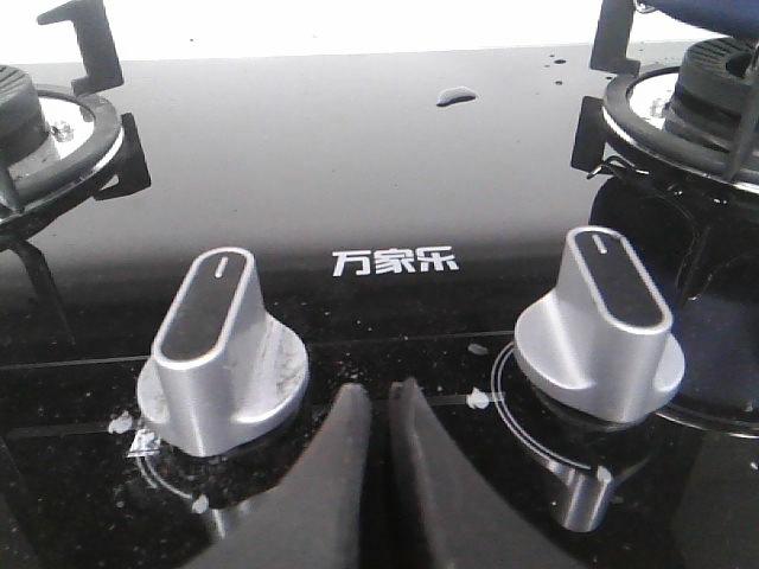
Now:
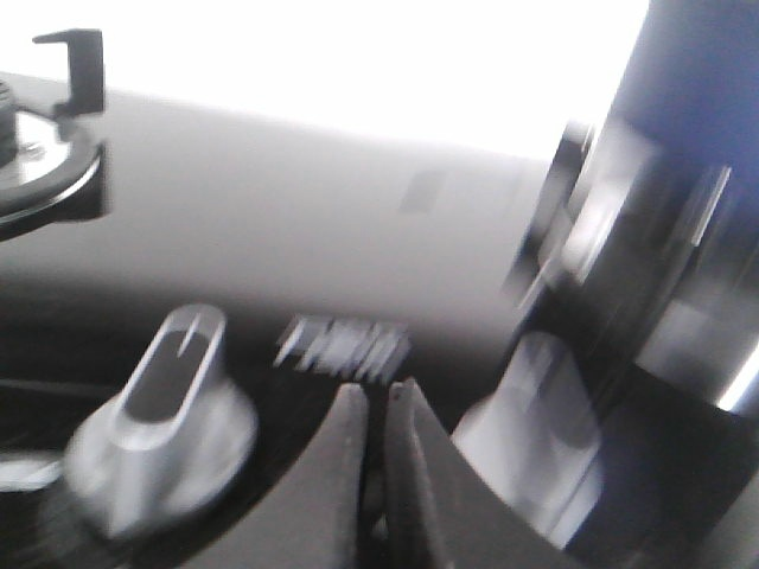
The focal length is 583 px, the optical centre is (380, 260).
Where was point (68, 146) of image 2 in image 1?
[93, 121]
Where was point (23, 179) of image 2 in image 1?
[56, 158]
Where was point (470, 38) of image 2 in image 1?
out of view
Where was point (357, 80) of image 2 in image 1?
out of view
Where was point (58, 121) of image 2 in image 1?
[79, 99]
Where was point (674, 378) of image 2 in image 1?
out of view
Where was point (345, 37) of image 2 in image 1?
out of view
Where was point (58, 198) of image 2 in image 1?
[94, 169]
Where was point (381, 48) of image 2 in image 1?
out of view
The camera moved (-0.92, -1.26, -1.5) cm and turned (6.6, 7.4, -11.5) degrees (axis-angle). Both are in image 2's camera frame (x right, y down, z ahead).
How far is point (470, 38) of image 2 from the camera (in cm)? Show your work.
Match in image 1: out of view, so can't triangulate
Depth by eye ≈ 54.6 cm
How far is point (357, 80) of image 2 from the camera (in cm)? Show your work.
Match in image 1: out of view, so can't triangulate
Depth by eye ≈ 55.6 cm
